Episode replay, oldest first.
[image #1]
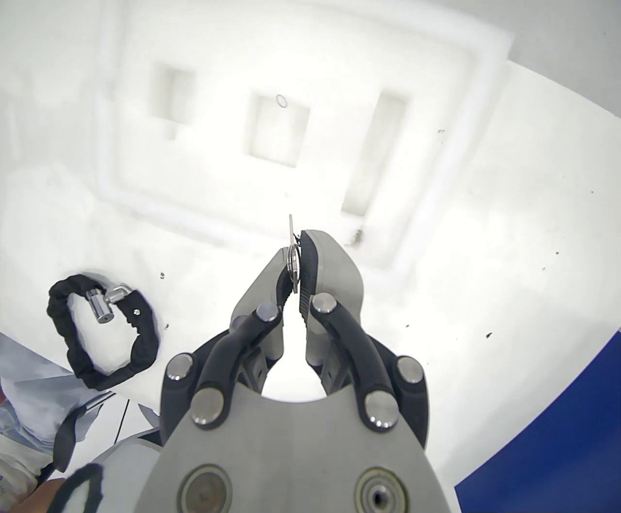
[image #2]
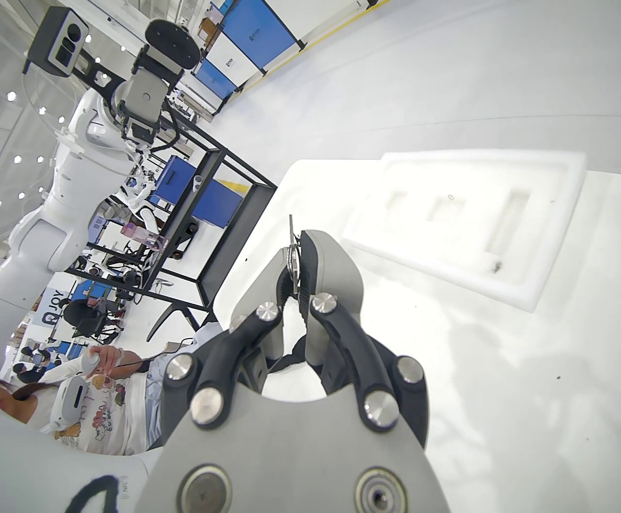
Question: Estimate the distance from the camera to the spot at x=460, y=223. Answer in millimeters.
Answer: roughly 337 millimetres

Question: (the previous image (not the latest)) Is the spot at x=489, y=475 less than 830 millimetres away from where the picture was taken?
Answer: yes

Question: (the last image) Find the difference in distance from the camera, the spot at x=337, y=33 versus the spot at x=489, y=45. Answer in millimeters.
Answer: roughly 1472 millimetres

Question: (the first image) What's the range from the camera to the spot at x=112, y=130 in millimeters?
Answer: roughly 201 millimetres

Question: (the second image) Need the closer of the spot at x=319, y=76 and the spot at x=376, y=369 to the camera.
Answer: the spot at x=376, y=369

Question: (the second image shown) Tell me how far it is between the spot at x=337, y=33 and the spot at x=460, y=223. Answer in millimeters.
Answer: roughly 3361 millimetres

